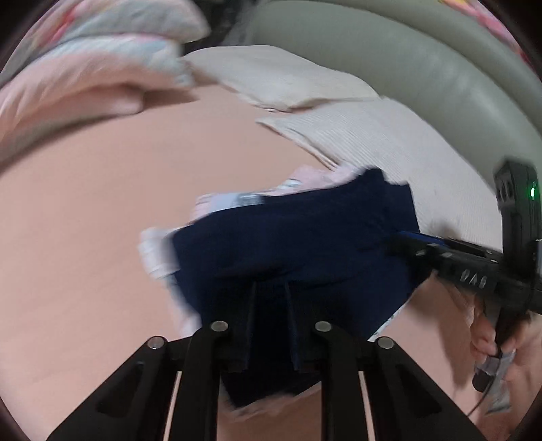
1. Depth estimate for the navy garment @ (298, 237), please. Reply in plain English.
The z-distance from the camera to the navy garment @ (298, 237) is 13.5 centimetres.
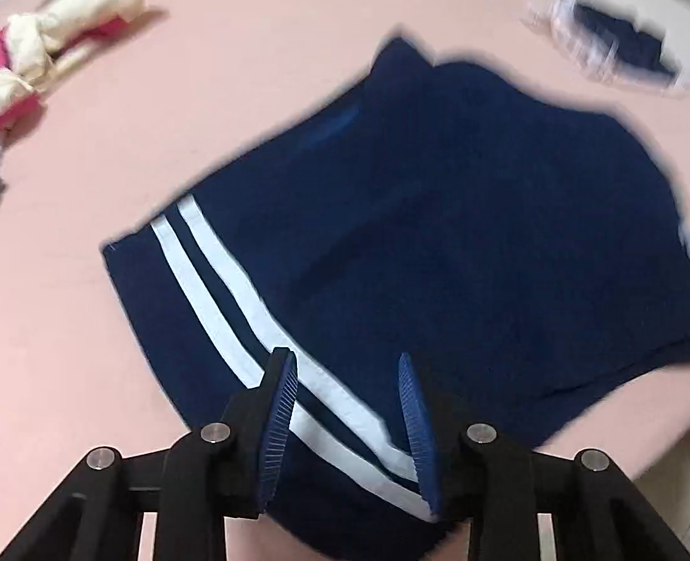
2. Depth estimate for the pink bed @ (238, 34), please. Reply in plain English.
The z-distance from the camera to the pink bed @ (238, 34) is 33.3 centimetres.
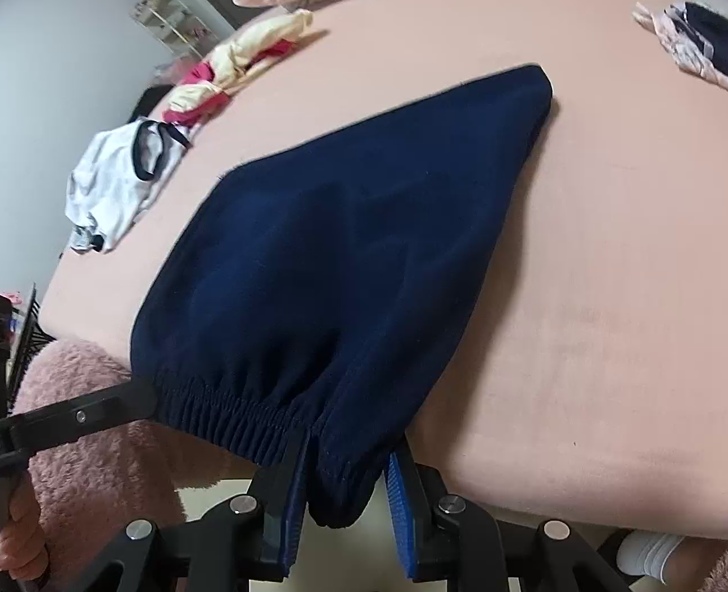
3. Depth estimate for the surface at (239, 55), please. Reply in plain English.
The z-distance from the camera to the surface at (239, 55) is 48.6 centimetres.
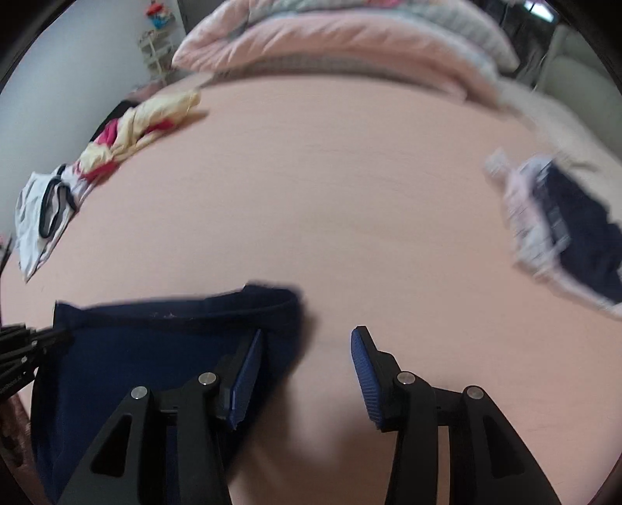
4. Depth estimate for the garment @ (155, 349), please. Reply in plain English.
The z-distance from the camera to the garment @ (155, 349) is 13.4 centimetres.
